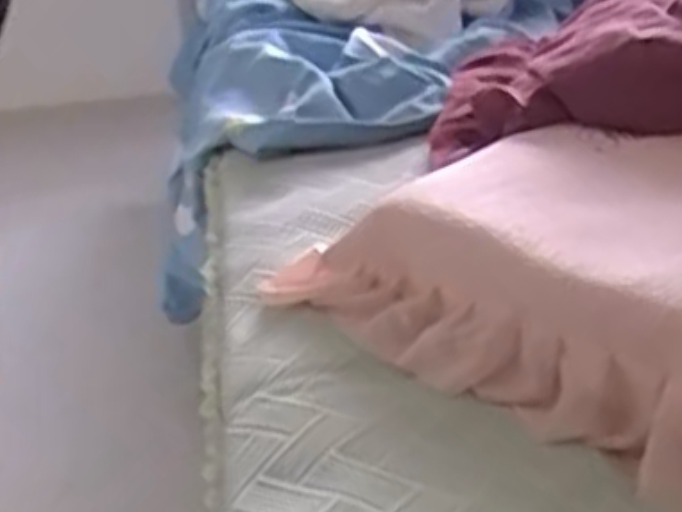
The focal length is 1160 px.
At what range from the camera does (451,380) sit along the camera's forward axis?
2.931ft

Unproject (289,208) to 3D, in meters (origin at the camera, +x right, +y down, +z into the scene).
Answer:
(-0.053, -0.048, 1.175)

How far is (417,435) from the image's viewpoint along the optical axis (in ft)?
2.93

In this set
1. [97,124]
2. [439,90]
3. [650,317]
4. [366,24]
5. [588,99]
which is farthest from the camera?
[97,124]

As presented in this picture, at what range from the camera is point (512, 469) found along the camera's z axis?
84.5 centimetres

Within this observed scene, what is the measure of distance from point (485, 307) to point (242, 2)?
0.85m

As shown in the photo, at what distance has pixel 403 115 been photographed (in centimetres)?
130.5

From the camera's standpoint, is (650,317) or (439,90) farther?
(439,90)

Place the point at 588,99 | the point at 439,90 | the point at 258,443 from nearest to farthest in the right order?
the point at 258,443, the point at 588,99, the point at 439,90

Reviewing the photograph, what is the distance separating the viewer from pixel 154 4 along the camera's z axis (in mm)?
2248

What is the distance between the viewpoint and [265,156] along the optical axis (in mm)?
1284

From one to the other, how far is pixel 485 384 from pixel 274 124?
0.50 m

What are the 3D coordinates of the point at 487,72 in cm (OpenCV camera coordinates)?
(16.9, -21.1, 134.8)

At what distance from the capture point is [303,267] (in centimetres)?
105.4

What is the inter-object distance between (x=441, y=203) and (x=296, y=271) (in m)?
0.15

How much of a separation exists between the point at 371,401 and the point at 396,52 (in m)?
0.59

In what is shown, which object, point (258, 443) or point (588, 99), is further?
point (588, 99)

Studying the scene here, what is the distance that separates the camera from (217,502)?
0.91 meters

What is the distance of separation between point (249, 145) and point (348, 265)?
13.49 inches

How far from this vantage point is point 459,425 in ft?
2.93

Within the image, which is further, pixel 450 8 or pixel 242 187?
pixel 450 8

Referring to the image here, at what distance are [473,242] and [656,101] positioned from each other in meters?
0.29

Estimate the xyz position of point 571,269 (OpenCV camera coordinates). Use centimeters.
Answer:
(17.8, 1.0, 90.1)
